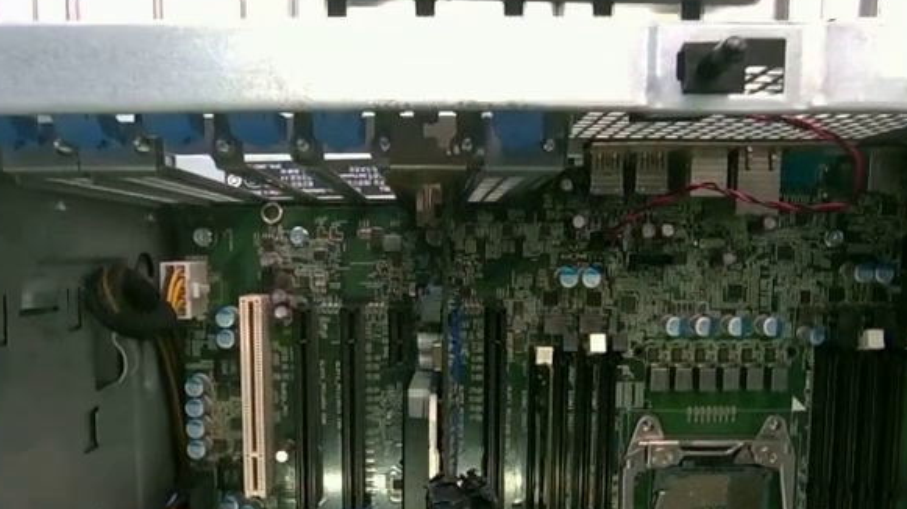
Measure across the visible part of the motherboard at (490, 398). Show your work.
True span ≈ 27.3 cm
Edges: (187, 414), (817, 381)
Apparent span = √((817 - 187)² + (414 - 381)²) = 631 px
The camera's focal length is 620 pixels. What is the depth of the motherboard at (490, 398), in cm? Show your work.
Depth = focal length · true span / apparent span = 620 · 27.3 / 631 = 26.8 cm
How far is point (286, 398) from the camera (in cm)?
26.8
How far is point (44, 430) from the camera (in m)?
0.186
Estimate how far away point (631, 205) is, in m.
0.259
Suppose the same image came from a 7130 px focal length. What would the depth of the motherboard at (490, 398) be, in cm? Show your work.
Depth = focal length · true span / apparent span = 7130 · 27.3 / 631 = 308.5 cm
